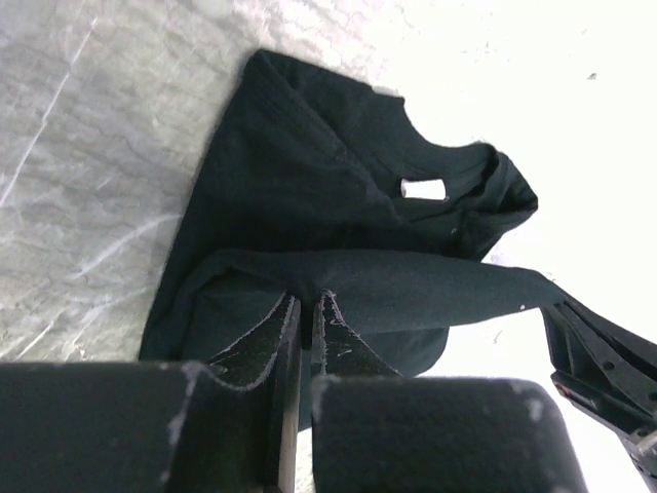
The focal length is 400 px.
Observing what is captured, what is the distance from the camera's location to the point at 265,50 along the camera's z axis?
0.156 meters

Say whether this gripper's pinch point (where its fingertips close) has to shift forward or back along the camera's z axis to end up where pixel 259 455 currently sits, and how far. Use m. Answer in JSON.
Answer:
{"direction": "back", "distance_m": 0.089}

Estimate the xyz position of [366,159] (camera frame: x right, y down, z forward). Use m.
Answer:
(0.022, -0.049, 0.222)

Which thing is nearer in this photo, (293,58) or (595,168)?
(293,58)

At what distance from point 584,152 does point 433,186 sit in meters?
0.287

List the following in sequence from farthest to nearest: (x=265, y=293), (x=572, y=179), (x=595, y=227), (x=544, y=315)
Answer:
(x=595, y=227), (x=572, y=179), (x=544, y=315), (x=265, y=293)

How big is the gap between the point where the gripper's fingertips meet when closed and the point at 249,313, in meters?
0.065

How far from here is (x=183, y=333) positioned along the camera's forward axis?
8.00 inches

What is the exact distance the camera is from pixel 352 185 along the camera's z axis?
20.6 centimetres

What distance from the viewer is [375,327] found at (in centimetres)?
20.1

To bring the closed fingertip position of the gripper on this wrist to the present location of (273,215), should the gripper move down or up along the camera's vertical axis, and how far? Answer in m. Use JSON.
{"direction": "up", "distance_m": 0.034}

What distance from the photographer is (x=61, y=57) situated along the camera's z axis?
0.121m

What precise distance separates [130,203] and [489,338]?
1.992 ft

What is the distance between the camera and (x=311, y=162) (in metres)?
0.187

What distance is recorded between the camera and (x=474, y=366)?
68.5 centimetres

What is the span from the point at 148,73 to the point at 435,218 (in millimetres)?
223

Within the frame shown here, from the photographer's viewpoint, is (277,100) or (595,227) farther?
(595,227)

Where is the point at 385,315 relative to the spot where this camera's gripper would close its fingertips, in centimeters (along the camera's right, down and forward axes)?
(3.5, 1.5, 5.0)

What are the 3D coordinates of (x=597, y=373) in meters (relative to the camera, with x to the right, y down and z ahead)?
(0.213, 0.097, 0.312)

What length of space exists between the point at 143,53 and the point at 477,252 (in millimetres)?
313

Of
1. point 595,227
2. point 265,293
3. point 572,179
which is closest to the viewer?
point 265,293

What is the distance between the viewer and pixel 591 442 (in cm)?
76.5

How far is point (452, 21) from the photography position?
0.695ft

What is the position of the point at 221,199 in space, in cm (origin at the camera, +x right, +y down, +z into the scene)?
(-4.7, -2.2, 17.9)

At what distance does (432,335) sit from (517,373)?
0.523 meters

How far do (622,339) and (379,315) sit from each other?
0.738ft

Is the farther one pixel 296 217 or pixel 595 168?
pixel 595 168
